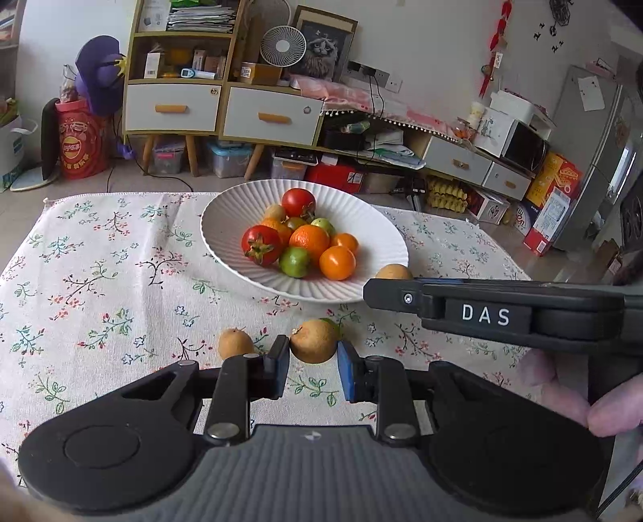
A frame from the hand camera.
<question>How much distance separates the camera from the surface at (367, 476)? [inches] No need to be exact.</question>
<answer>I'd say 2 inches.</answer>
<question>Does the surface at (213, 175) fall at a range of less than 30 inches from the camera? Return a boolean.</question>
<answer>False</answer>
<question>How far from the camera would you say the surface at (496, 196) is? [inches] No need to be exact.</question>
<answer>Around 60 inches.</answer>
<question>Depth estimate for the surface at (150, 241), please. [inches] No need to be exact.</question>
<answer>Roughly 11 inches.</answer>
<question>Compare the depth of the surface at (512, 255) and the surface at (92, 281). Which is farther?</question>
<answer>The surface at (512, 255) is more distant.</answer>
